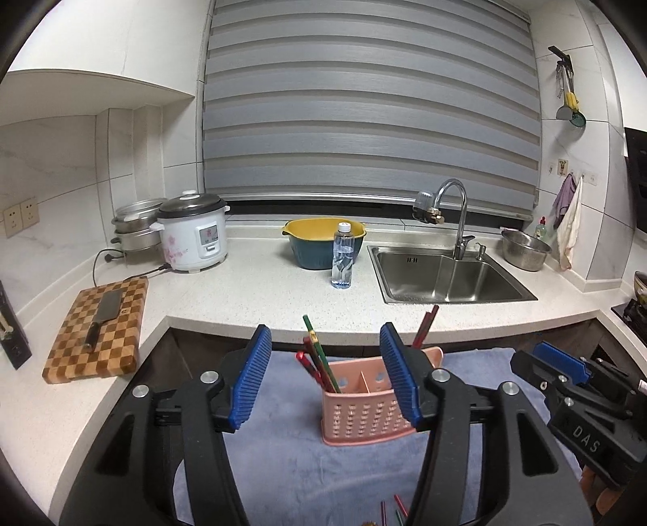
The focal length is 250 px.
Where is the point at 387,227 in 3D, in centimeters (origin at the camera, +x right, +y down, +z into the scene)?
(27.5, -15.4, 104.9)

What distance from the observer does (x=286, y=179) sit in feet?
3.285

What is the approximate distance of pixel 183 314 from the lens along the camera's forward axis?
0.546 m

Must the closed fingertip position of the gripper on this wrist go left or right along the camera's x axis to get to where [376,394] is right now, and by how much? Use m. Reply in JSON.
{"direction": "right", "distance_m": 0.064}

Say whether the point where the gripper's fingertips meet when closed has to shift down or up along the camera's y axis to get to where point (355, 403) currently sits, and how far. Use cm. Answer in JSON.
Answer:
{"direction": "down", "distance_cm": 14.4}

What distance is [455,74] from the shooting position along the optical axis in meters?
0.754

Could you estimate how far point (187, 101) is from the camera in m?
0.810

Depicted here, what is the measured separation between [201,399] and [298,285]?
2.099 ft

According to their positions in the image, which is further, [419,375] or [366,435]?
[366,435]

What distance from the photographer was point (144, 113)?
72.6 centimetres

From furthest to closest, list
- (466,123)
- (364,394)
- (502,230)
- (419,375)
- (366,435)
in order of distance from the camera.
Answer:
(502,230) → (466,123) → (366,435) → (364,394) → (419,375)

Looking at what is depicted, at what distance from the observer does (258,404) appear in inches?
15.64

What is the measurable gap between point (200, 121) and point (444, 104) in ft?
3.530

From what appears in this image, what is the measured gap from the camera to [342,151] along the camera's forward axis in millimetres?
947

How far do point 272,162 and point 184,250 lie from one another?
1.708 ft

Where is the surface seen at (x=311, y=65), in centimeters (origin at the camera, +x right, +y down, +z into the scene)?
(-5.4, -81.6, 79.0)

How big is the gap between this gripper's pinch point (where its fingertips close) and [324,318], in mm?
448

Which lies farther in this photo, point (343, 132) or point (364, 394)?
point (343, 132)

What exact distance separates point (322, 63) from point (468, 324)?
107.4cm

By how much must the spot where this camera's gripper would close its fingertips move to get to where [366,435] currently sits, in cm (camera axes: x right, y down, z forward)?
(6.7, 23.6, 18.6)

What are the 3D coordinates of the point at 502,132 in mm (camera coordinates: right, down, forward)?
(854, -622, 841)

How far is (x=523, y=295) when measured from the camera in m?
0.661

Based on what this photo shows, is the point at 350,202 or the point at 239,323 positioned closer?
the point at 239,323

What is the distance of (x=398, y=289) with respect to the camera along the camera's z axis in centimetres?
101.7

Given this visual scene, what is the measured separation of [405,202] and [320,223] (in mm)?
387

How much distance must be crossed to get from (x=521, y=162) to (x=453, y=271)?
70.8cm

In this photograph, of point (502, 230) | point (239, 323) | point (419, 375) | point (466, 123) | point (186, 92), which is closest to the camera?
point (419, 375)
